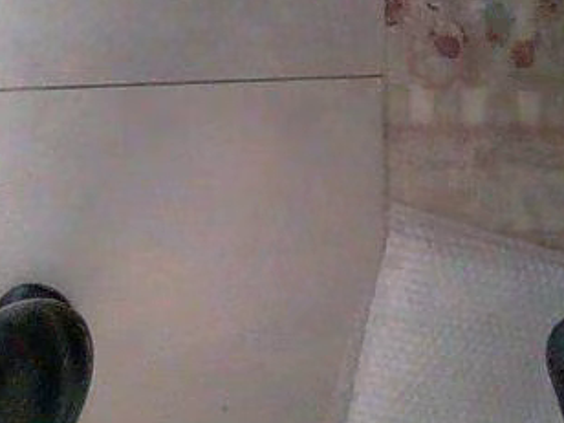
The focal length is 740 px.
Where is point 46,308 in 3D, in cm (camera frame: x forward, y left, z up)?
(10.0, 3.2, -1.3)

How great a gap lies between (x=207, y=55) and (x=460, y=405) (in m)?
0.394

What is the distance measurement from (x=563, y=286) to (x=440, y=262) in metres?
0.128

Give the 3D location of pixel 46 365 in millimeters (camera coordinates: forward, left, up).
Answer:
(87, 28, -19)

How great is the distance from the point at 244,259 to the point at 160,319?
0.297ft

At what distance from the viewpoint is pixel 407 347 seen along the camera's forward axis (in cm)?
67.9

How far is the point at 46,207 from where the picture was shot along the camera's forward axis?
61.7cm

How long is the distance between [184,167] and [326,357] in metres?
0.214

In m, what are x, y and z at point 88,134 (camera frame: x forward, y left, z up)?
(0.622, 0.163, 0.064)

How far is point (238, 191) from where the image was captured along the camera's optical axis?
0.649 m

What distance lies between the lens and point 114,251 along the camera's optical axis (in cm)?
62.9

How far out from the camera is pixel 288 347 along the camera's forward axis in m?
0.661

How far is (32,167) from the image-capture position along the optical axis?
614mm

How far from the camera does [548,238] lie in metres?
0.708

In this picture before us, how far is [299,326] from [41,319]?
1.897ft

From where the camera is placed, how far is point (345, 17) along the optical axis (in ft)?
2.183

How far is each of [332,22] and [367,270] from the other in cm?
22.1

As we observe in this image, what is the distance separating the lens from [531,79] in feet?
2.304
